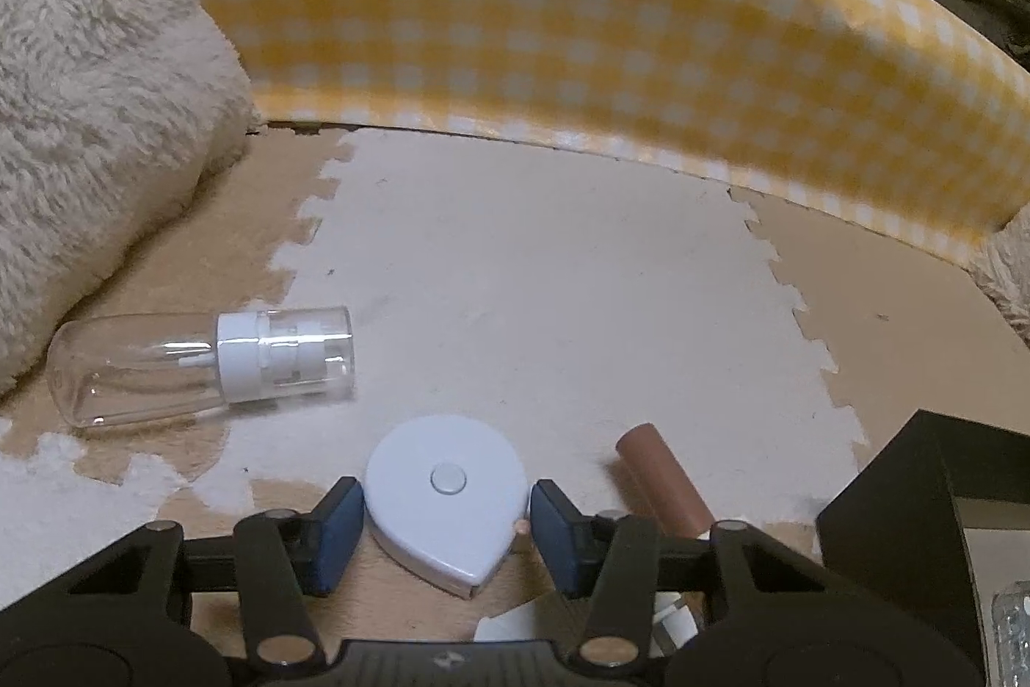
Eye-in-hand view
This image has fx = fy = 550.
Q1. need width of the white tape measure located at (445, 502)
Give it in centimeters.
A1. 5.0

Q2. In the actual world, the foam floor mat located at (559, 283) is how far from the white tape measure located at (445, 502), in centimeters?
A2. 13.9

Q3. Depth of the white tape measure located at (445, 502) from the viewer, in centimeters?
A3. 16.0

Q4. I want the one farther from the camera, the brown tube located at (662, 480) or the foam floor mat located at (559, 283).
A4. foam floor mat

